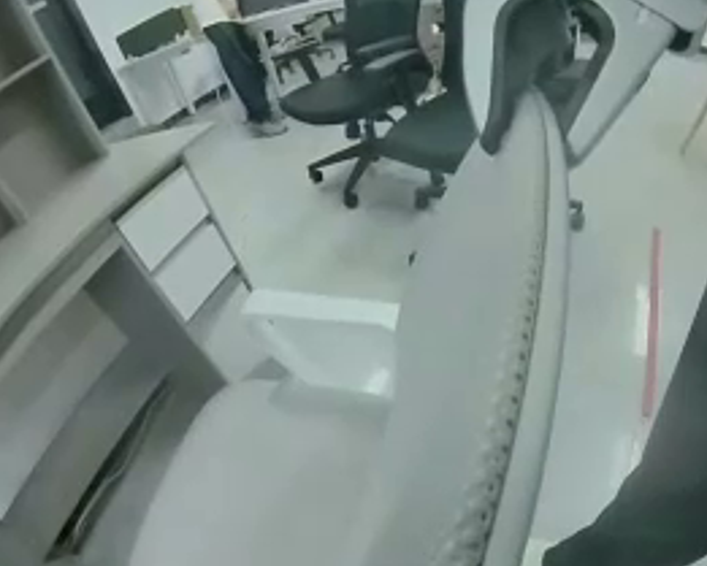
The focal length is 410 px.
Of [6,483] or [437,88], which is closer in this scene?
[6,483]

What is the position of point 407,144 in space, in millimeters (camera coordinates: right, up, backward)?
(156, 417, -1262)

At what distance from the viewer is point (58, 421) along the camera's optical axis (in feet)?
3.032

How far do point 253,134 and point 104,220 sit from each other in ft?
8.648

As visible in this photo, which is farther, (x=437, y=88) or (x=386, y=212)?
(x=386, y=212)

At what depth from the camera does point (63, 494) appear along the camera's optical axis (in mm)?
768

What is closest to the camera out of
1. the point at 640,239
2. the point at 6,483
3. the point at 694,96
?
the point at 6,483

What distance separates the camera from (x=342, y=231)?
1.812m

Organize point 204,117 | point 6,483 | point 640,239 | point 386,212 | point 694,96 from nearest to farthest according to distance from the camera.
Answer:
1. point 6,483
2. point 640,239
3. point 386,212
4. point 694,96
5. point 204,117

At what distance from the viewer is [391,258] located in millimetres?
1597

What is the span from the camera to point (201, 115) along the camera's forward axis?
405.8cm

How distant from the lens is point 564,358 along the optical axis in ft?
3.524

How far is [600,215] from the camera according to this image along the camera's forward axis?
154.9 centimetres

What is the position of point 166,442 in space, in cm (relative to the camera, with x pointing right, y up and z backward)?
(-60.5, -47.3, -116.8)

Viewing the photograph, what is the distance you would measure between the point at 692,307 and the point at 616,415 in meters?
0.552

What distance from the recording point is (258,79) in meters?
3.093

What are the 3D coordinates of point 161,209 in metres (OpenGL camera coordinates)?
(-0.386, 0.163, -0.832)

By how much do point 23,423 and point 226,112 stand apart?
3582 mm

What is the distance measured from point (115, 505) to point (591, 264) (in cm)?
177.4

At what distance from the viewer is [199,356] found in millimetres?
986

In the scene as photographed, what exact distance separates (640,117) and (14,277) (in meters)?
2.950

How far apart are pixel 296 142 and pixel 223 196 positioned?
0.659 meters

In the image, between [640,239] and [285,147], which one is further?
[285,147]
